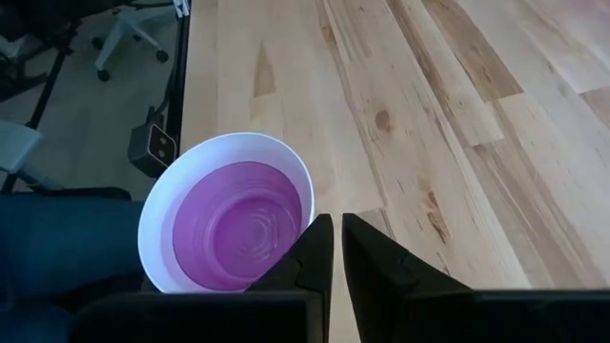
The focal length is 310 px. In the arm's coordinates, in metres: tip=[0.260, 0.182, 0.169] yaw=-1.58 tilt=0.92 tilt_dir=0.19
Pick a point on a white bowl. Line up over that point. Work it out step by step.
White bowl: at (163, 224)
Going straight down, the gripper lands at: (379, 303)
Gap right in the picture ≈ -0.182 m
Gap up in the picture ≈ 0.064 m
Picture right, in the arm's axes = (cos(yaw), sin(yaw)) = (cos(-1.58), sin(-1.58)) = (-0.009, -1.000)
Picture up, in the arm's axes = (-sin(yaw), cos(yaw)) = (1.000, -0.009)
Move = gap right · picture right + gap up · picture up = -0.182 · (-0.009, -1.000) + 0.064 · (1.000, -0.009) = (0.066, 0.181) m
Goal = tip + move = (0.260, 0.182) + (0.066, 0.181) = (0.326, 0.363) m
Distance to move = √(0.066² + 0.181²) = 0.193 m
Lined up before moving (within 0.02 m)? 0.193 ≥ 0.02, so no
